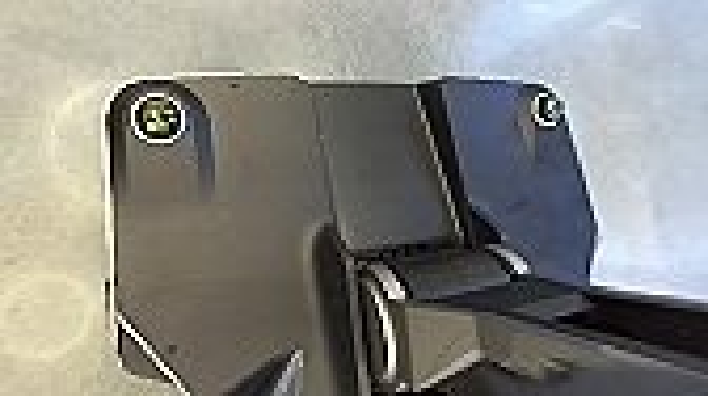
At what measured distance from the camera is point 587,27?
1.105 m

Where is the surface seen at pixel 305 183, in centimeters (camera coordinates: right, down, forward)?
(-5.6, -1.7, 44.2)

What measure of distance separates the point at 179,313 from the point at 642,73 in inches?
55.42

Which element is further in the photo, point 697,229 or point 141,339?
point 697,229

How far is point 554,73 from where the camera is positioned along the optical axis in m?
1.046

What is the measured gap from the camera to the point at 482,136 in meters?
0.550

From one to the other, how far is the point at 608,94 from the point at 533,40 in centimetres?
30.0

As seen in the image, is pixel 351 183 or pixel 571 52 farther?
pixel 571 52

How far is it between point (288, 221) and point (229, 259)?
2.90 inches

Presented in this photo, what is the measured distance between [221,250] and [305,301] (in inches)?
4.09

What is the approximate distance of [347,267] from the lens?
15.45 inches

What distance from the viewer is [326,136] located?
0.509 m

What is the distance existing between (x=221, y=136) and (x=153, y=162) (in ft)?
0.241

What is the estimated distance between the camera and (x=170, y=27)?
69.6 centimetres

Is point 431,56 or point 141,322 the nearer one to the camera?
point 141,322

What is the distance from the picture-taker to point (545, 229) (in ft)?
1.821

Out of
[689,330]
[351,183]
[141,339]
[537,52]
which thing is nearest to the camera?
[689,330]

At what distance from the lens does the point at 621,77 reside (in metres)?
1.135

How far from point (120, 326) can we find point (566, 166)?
626 mm

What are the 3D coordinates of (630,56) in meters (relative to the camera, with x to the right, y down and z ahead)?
(0.837, -0.429, 1.157)

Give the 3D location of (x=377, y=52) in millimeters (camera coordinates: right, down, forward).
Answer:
(51, -321, 844)

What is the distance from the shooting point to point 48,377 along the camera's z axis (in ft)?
2.004

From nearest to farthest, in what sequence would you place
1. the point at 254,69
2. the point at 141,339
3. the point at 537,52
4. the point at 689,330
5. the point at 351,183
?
the point at 689,330 → the point at 141,339 → the point at 351,183 → the point at 254,69 → the point at 537,52
